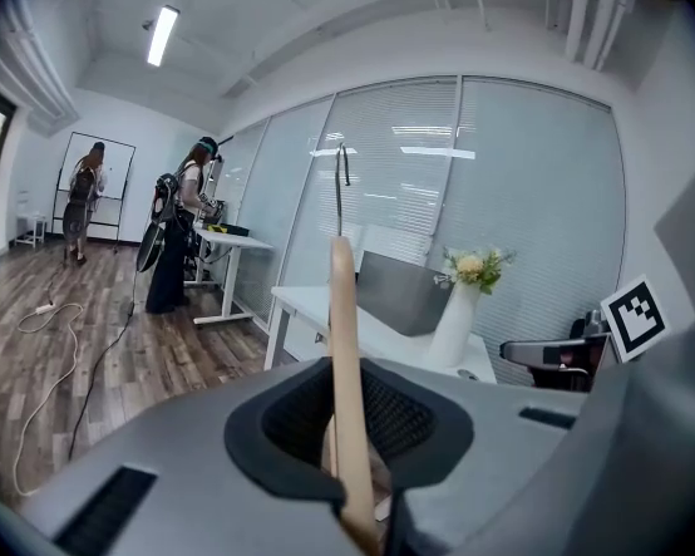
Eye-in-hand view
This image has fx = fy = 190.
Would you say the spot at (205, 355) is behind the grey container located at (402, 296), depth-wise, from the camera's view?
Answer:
yes
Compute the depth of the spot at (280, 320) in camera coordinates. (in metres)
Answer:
0.739 metres
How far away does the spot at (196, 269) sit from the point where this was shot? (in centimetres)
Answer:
223.3 centimetres
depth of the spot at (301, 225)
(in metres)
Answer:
1.525 metres
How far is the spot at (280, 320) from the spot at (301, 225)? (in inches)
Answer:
39.6 inches
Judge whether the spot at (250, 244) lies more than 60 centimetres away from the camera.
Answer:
yes
